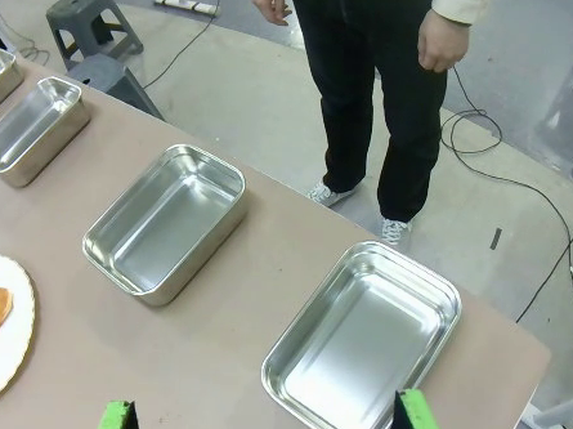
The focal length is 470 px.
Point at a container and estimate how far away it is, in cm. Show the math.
Pixel: (363, 344)
Edge pixels: (305, 304), (419, 382)
Size in the image = sqrt((419 - 305)^2 + (382 - 304)^2) = 138 px
Real size ≈ 13.3 cm
Distance from the camera = focal length * real size / size in the image = 470 * 13.3 / 138 = 45.3 cm
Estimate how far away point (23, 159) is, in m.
0.618
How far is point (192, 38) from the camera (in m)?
2.195
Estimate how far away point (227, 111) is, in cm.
190.9
